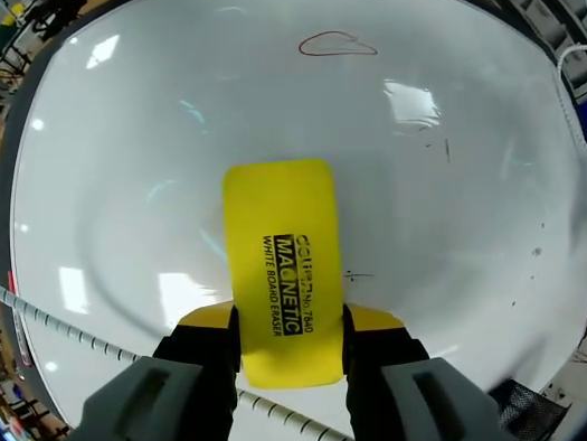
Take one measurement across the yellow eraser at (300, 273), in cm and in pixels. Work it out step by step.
Actual span: about 4.5 cm
Opposite edges: (232, 278), (340, 271)
Span in pixels = sqrt((340 - 232)^2 + (278 - 271)^2) = 108 px
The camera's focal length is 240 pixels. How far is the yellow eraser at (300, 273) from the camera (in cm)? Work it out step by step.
Depth = focal length * actual span / span in pixels = 240 * 4.5 / 108 = 10.0 cm
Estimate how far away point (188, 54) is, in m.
0.142
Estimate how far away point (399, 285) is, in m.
0.120
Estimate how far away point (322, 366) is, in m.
0.088
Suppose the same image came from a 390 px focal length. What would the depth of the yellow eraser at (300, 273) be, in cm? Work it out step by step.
Depth = focal length * actual span / span in pixels = 390 * 4.5 / 108 = 16.2 cm
